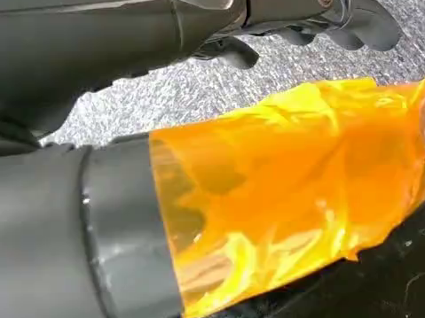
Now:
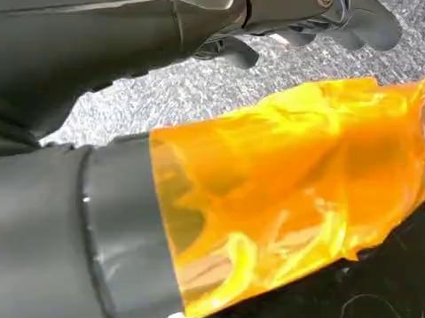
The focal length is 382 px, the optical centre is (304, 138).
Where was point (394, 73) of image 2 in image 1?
[416, 46]
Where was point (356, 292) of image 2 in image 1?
[421, 269]
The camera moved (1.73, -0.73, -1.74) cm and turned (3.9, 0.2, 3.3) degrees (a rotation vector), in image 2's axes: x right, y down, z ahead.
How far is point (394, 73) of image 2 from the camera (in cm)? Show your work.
Match in image 1: (416, 46)
Lens distortion: small
Corrected for the turn = (416, 46) rotated by (-3.9, -0.2, -3.3) degrees = (408, 67)
Parallax in x = 408 - 394 = 14 px
Pixels from centre = 408 - 304 = 104 px
Depth = (focal length * move right - pixels from centre * move ahead) / parallax = (382 * 1.73 - 104 * (-1.74)) / 14 = (660.86 - (-180.96)) / 14 = 841.82 / 14 = 60.1 cm
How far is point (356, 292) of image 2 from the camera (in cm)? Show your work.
Match in image 1: (421, 269)
Lens distortion: small
Corrected for the turn = (421, 269) rotated by (-3.9, -0.2, -3.3) degrees = (431, 291)
Parallax in x = 431 - 356 = 75 px
Pixels from centre = 431 - 304 = 127 px
Depth = (focal length * move right - pixels from centre * move ahead) / parallax = (382 * 1.73 - 127 * (-1.74)) / 75 = (660.86 - (-220.98)) / 75 = 881.84 / 75 = 11.8 cm
